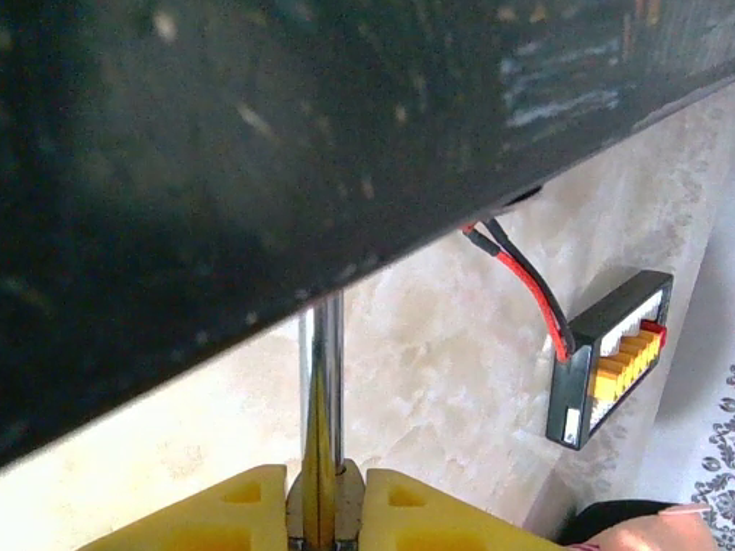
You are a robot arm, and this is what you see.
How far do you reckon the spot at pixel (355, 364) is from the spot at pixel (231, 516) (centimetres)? Close to 11.0 centimeters.
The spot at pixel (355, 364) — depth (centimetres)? The camera is 18.0 centimeters from the spot at pixel (355, 364).
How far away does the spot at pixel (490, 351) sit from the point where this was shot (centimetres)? It's 25.2 centimeters away.
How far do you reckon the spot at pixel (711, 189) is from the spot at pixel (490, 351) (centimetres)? Somewhere around 37.8 centimeters.
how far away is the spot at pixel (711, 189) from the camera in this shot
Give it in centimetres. The spot at pixel (711, 189) sits about 51.8 centimeters away.
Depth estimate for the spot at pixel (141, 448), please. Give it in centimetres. Estimated at 12.5 centimeters.
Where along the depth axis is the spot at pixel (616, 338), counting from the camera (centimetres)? Looks like 32.9 centimeters.
